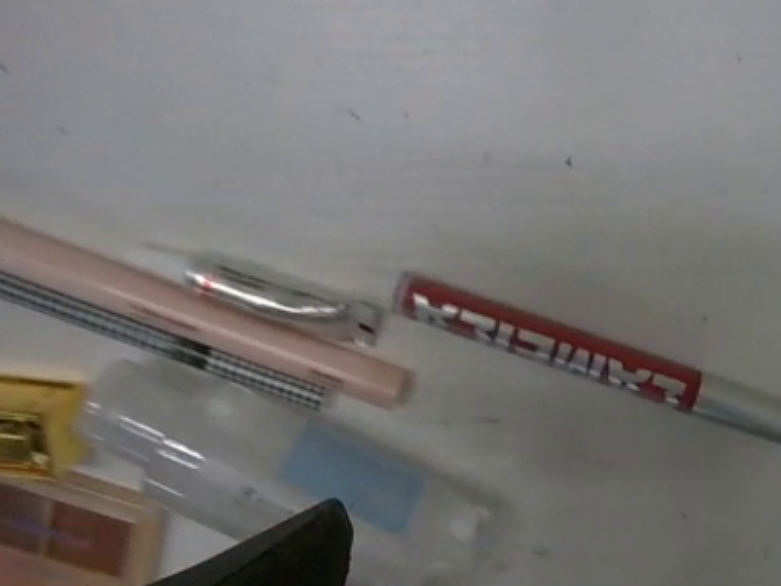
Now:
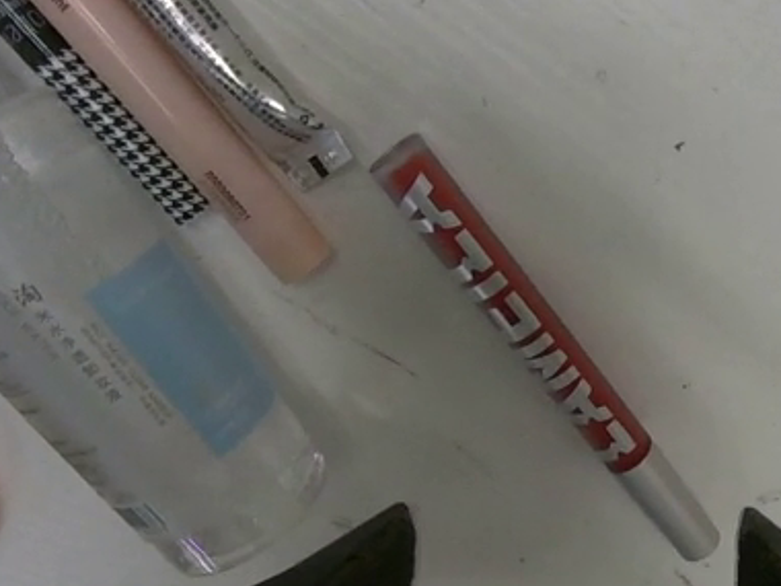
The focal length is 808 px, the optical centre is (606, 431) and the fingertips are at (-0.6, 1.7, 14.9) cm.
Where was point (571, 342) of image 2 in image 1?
[589, 339]
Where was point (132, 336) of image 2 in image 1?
[313, 488]
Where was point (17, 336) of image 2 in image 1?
[254, 517]
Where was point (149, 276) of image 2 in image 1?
[306, 448]
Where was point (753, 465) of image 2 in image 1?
out of view
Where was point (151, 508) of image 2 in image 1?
out of view
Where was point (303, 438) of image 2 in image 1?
[463, 504]
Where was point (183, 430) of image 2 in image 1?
[372, 531]
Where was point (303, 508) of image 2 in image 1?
[480, 548]
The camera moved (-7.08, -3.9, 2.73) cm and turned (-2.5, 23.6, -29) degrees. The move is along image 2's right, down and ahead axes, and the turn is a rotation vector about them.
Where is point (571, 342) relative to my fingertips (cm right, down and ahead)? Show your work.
Match in image 1: (589, 339)
Lens distortion: small
Corrected for the turn = (589, 339) rotated by (2.5, -23.6, 29) degrees = (311, 210)
Disparity in x = 311 - 571 = -260 px
Pixels from centre = 311 - 606 = -295 px
Depth = (focal length * move right - pixels from centre * move ahead) / disparity = (808 * (-7.08) - (-295) * 2.73) / (-260) = (-5720.64 - (-805.35)) / (-260) = -4915.29 / (-260) = 18.9 cm
Right of the camera = (x - centre x) * depth / focal length = (571 - 606) * 18.9 / 808 = -0.8 cm
Down from the camera = (y - centre y) * depth / focal length = (342 - 431) * 18.9 / 808 = -2.1 cm
Offset = (right, down, depth) - fingertips = (-0.8, -2.1, 18.9) - (-0.6, 1.7, 14.9) = (-0.2, -3.8, 4.0) cm
Between the fingers? no
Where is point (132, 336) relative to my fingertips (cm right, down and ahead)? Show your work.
Match in image 1: (313, 488)
Lens distortion: small
Corrected for the turn = (313, 488) rotated by (2.5, -23.6, 29) degrees = (-123, 172)
Disparity in x = -123 - 132 = -255 px
Pixels from centre = -123 - 606 = -729 px
Depth = (focal length * move right - pixels from centre * move ahead) / disparity = (808 * (-7.08) - (-729) * 2.73) / (-255) = (-5720.64 - (-1990.17)) / (-255) = -3730.47 / (-255) = 14.6 cm
Right of the camera = (x - centre x) * depth / focal length = (132 - 606) * 14.6 / 808 = -8.6 cm
Down from the camera = (y - centre y) * depth / focal length = (336 - 431) * 14.6 / 808 = -1.7 cm
Offset = (right, down, depth) - fingertips = (-8.6, -1.7, 14.6) - (-0.6, 1.7, 14.9) = (-8.0, -3.4, -0.3) cm
Between the fingers? no
